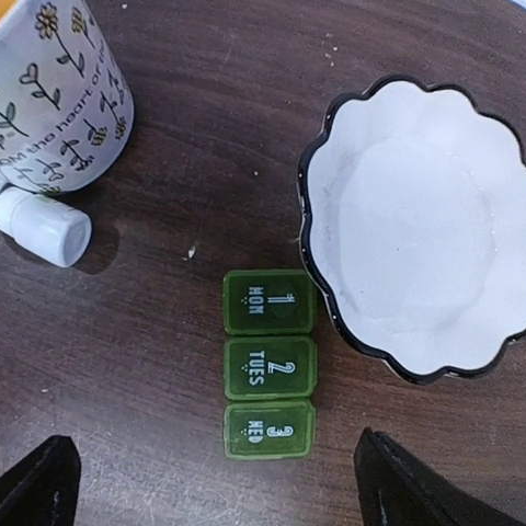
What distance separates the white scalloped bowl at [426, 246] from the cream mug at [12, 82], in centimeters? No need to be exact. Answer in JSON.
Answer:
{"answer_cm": 20}
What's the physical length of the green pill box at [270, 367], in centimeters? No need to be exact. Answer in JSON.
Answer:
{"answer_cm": 4}
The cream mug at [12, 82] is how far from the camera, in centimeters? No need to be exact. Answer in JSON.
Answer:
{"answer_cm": 10}
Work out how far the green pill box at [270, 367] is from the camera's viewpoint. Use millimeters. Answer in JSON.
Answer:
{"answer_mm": 156}
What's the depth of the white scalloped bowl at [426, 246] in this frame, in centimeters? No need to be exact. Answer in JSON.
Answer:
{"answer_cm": 17}
